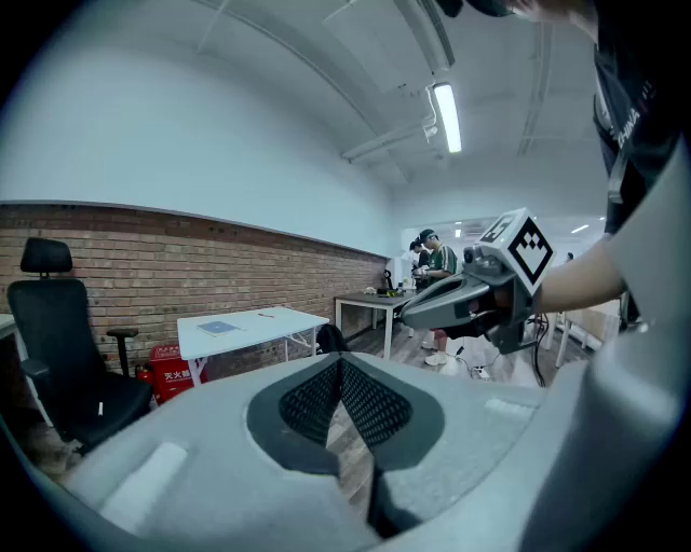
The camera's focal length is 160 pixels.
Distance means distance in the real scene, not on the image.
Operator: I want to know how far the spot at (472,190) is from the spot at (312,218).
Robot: 3.20 m
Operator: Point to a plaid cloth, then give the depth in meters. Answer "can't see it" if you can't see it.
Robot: can't see it
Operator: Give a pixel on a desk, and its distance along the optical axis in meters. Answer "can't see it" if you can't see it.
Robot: (258,321), 0.92 m
